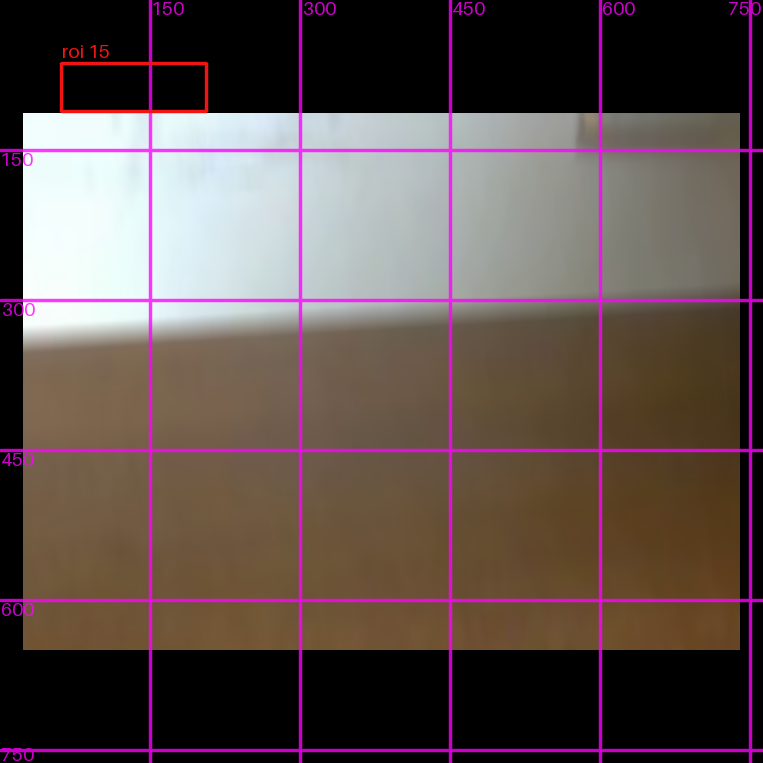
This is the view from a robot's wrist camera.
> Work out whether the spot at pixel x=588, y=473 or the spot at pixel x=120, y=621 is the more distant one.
The spot at pixel x=588, y=473 lies farther out.
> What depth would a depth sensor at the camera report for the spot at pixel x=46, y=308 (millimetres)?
It's 583 millimeters away.
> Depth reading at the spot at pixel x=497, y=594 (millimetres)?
Looks like 361 millimeters.
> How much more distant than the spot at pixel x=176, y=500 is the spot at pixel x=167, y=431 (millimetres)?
Close to 63 millimeters.
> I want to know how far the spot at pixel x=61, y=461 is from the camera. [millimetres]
That's 444 millimeters.
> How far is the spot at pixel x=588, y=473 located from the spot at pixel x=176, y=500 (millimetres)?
Roughly 228 millimeters in a straight line.
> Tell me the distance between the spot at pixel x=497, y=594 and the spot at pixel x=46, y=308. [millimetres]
About 403 millimeters, straight-line.
